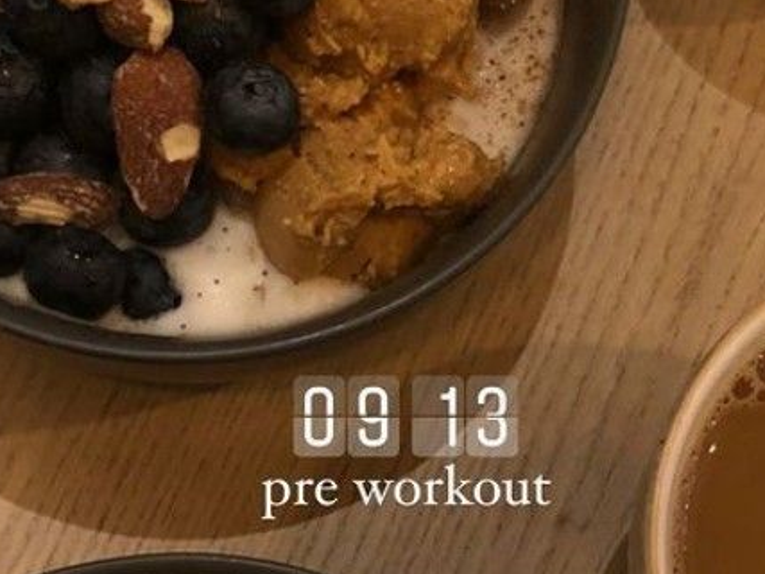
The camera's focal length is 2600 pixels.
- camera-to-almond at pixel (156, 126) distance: 36 cm
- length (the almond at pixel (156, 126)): 2 cm
